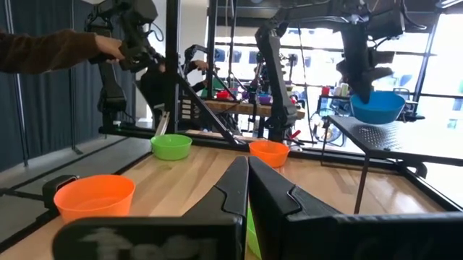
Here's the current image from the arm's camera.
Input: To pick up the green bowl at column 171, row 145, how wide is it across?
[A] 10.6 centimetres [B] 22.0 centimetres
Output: A
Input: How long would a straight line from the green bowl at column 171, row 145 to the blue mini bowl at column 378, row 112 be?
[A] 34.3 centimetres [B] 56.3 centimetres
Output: B
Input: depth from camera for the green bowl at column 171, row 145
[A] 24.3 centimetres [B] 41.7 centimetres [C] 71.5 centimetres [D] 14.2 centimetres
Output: C
